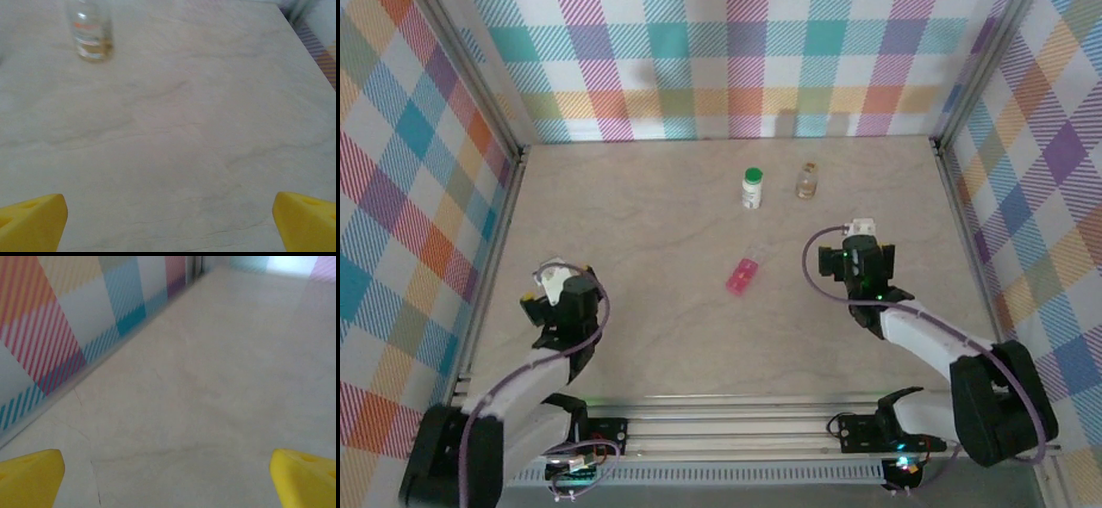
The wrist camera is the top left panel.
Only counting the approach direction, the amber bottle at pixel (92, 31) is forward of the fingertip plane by 19.8 centimetres.
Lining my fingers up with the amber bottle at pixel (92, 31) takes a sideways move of 8.9 centimetres left.
